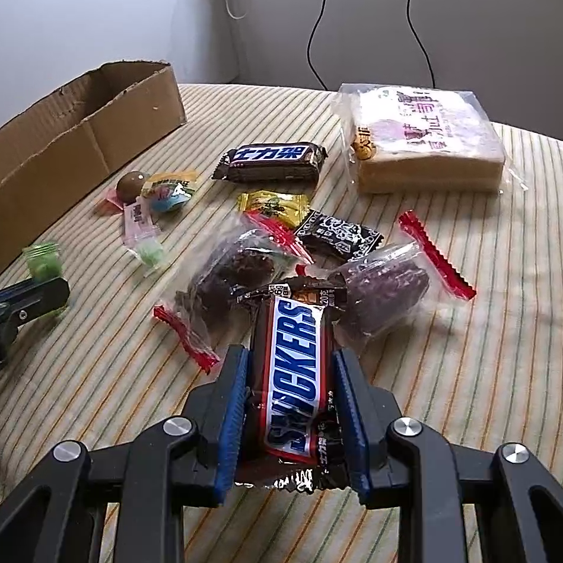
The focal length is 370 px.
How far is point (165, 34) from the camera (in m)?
0.518
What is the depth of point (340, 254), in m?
0.197
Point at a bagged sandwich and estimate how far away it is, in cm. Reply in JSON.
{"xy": [426, 140], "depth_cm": 21.6}
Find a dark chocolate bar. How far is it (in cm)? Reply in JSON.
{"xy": [270, 159], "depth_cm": 24.0}
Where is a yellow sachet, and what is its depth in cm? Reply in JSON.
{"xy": [276, 205], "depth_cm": 22.5}
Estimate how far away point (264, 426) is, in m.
0.094
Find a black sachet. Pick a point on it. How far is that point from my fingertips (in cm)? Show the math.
Where the fingertips would meet: at (289, 365), depth: about 12.9 cm
Black sachet: at (337, 231), depth: about 20.4 cm
Forward = object depth - fingertip depth = 20.4 - 12.9 = 7.5 cm
Right of the fingertips: about 2.7 cm
Down from the fingertips: about -5.5 cm
Straight-line distance = sqrt(forward^2 + right^2 + down^2) = sqrt(7.5^2 + 2.7^2 + (-5.5)^2) = 9.7 cm
